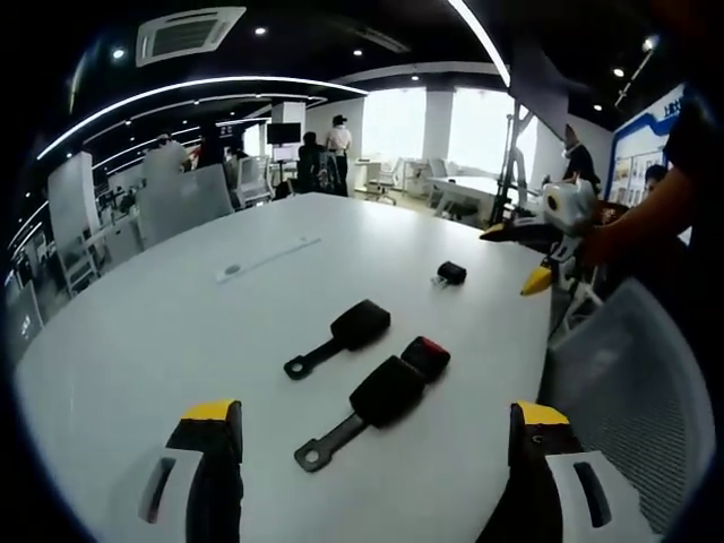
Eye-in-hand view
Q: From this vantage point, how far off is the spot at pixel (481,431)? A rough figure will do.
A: The spot at pixel (481,431) sits 21 cm from the camera.
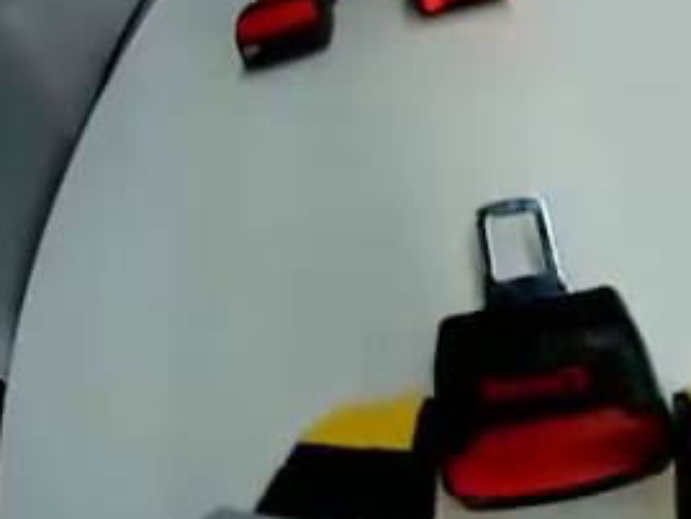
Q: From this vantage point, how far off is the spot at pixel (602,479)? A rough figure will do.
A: The spot at pixel (602,479) sits 10 cm from the camera.
